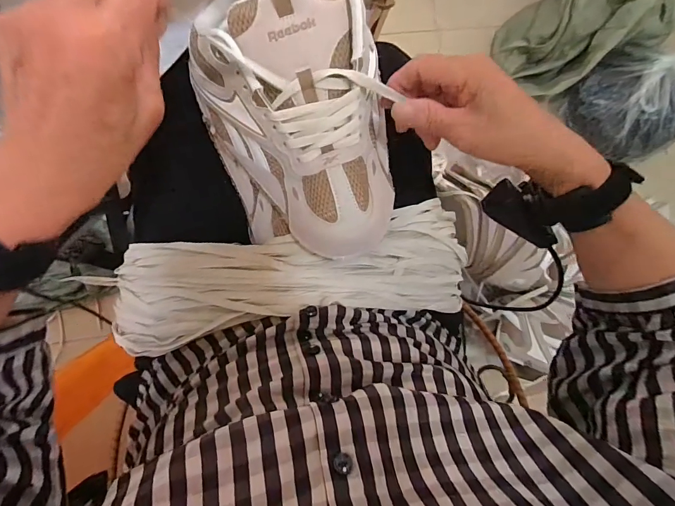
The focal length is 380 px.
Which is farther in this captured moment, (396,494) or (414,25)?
(414,25)

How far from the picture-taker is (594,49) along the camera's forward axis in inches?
33.13

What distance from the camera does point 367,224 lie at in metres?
0.324

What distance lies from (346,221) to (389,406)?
0.145 meters

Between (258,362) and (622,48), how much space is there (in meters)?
1.129

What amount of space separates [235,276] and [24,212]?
183mm

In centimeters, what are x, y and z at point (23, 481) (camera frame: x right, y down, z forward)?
(-20.7, 15.0, 23.7)

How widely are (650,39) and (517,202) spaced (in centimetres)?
87.2

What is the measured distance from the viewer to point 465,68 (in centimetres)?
26.6

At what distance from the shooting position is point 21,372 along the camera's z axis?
0.823 feet

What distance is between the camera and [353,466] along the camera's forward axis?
223 millimetres

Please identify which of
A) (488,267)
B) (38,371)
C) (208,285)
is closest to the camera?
(38,371)

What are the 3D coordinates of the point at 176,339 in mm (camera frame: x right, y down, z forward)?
(-159, 85, 361)

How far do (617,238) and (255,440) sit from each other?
0.965ft

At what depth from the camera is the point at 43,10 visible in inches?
6.38

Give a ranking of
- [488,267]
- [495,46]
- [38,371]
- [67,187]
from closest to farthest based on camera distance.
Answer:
[67,187], [38,371], [488,267], [495,46]

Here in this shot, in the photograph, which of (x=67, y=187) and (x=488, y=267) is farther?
(x=488, y=267)

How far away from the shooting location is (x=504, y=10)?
0.960m

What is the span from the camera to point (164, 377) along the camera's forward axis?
363 mm

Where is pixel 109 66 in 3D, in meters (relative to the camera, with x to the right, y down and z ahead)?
(-0.107, -0.087, 0.171)

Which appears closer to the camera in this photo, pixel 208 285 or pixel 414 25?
pixel 208 285

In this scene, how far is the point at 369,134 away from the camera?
0.329 meters

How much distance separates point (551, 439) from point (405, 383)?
0.332ft
